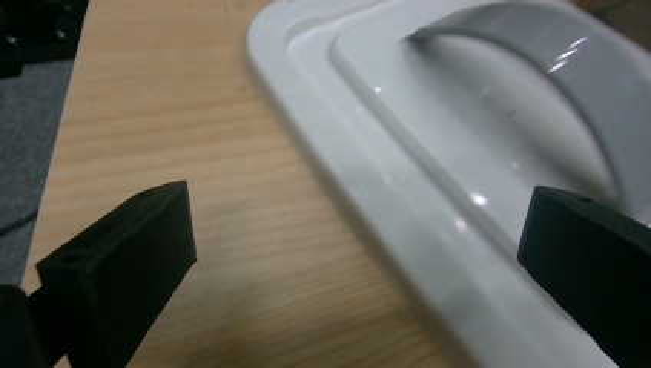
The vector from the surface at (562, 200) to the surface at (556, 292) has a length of 2.2 cm.
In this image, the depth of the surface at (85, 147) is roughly 14.1 cm.
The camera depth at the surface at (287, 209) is 13.1 cm.
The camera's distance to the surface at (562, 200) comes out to 7.4 cm.
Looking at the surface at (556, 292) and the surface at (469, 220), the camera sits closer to the surface at (556, 292).
